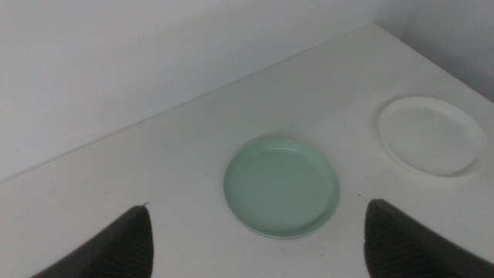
The physical width of the pale mint green bowl comes out to 18.6 centimeters.
